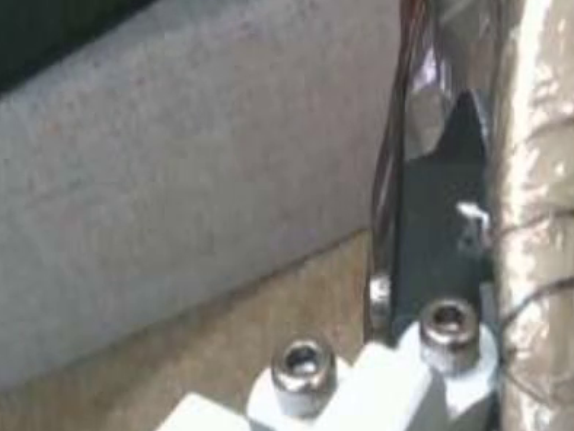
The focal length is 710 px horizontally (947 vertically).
Nearer to camera: the spot at pixel (190,117), or the spot at pixel (404,402)?
spot at pixel (404,402)
What's the depth of the spot at pixel (92,360) in this frame, in mm? Roughly is fine.
484
Who's farther from the camera here, the spot at pixel (158,67) or the spot at pixel (357,430)?
spot at pixel (158,67)
How far is the spot at pixel (293,2) away from the spot at pixel (44,157), in mm? Roughly is fine.
134
